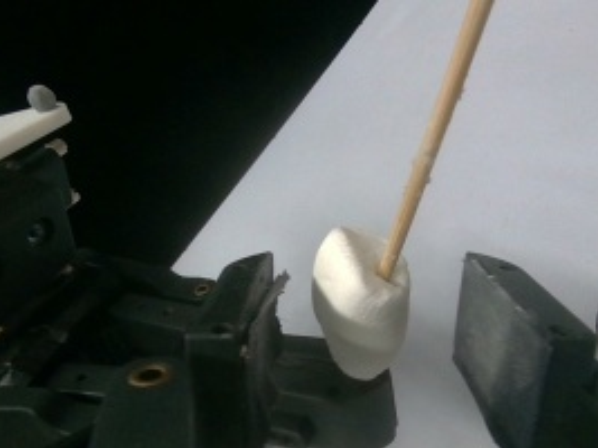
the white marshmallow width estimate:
0.8 inches
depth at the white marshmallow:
4.1 inches
